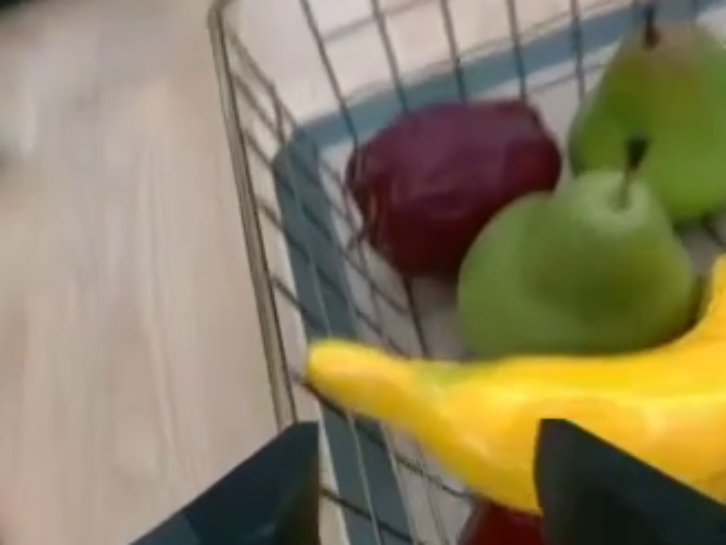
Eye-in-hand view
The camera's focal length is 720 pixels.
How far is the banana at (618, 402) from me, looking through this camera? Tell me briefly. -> The banana at (618, 402) has a depth from the camera of 14.1cm.
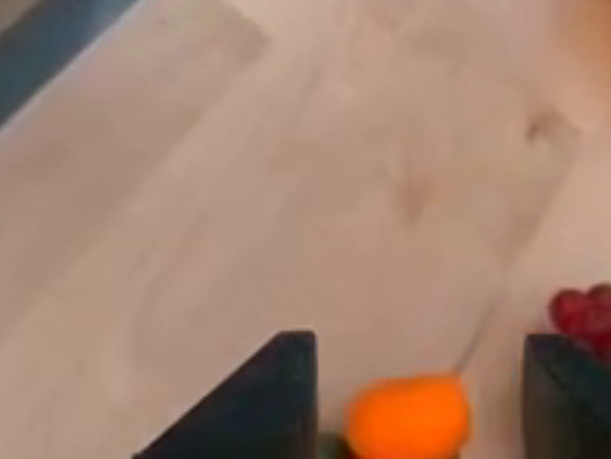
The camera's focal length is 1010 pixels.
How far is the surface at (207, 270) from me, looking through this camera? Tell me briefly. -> The surface at (207, 270) has a depth from the camera of 37.6cm.
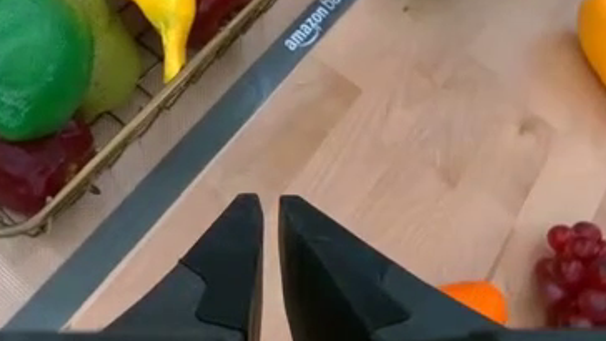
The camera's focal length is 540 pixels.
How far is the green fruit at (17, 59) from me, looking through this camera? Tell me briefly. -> The green fruit at (17, 59) has a depth from the camera of 21.7cm.
